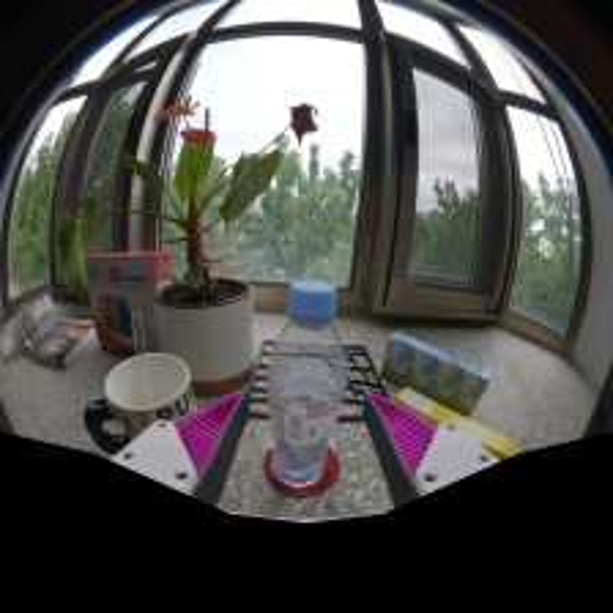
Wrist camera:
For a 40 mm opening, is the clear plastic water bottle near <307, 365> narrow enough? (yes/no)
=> no
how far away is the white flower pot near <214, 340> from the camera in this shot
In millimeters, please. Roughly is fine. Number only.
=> 316
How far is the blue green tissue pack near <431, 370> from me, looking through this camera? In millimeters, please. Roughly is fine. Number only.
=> 353
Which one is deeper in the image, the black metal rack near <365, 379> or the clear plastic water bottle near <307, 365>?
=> black metal rack
